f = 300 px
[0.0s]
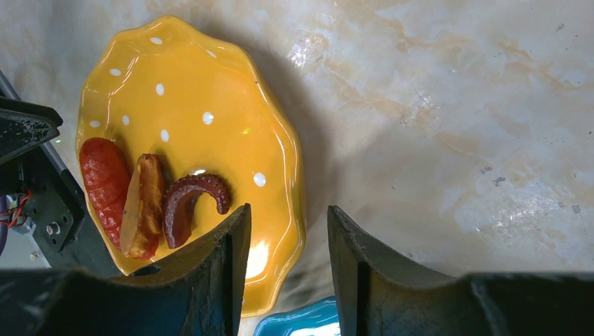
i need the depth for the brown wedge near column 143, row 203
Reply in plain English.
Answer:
7.6 in or so.
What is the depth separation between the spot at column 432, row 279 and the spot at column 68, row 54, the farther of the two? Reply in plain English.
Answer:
The spot at column 68, row 54 is 7.4 in farther back.
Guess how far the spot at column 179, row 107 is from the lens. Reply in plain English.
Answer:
About 7.6 in.
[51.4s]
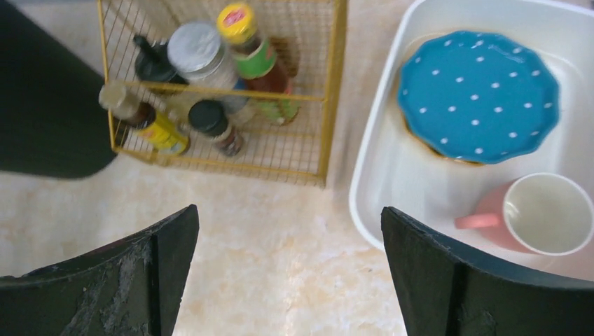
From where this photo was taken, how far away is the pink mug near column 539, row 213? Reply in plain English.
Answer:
I'd say 14.3 in.
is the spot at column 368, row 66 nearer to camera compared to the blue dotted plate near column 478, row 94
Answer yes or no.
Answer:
no
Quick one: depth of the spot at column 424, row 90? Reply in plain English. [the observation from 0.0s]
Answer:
Roughly 5.4 in from the viewpoint.
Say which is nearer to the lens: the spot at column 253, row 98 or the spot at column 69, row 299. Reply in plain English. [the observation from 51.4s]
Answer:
Going with the spot at column 69, row 299.
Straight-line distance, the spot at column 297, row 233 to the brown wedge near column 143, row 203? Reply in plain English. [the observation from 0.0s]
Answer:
Straight line: 4.1 in.
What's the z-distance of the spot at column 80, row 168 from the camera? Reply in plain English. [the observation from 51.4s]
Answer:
Close to 18.4 in.
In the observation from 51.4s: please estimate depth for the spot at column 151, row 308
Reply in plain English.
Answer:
Roughly 3.9 in from the viewpoint.
